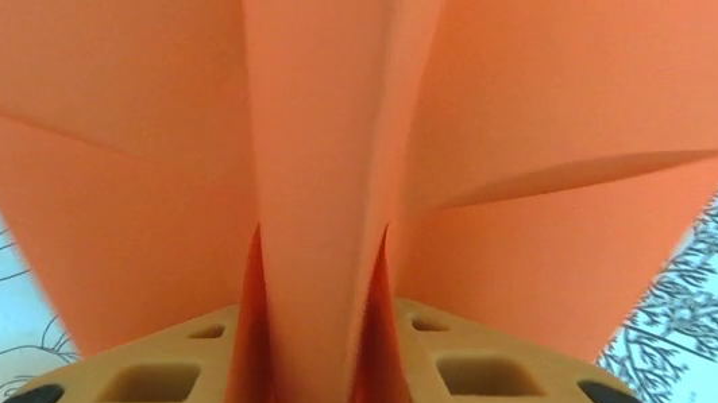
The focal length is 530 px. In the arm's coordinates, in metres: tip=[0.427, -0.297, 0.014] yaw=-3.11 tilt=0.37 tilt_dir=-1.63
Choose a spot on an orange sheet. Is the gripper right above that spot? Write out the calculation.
Orange sheet: pixel (323, 27)
Where the gripper would land: (318, 327)
Offset right in the picture ≈ 0.001 m
Offset up in the picture ≈ 0.050 m
Picture right, in the arm's axes = (cos(yaw), sin(yaw)) = (cos(-3.11), sin(-3.11)) = (-1.000, -0.032)
Picture up, in the arm's axes = (-sin(yaw), cos(yaw)) = (0.032, -1.000)
Move = offset right · picture right + offset up · picture up = 0.001 · (-1.000, -0.032) + 0.050 · (0.032, -1.000) = (0.001, -0.050) m
Goal = tip + move = (0.427, -0.297) + (0.001, -0.050) = (0.428, -0.347) m
Length of the move = √(0.001² + (-0.050)²) = 0.050 m
Lined up (within 0.02 m)? 0.050 ≥ 0.02, so no
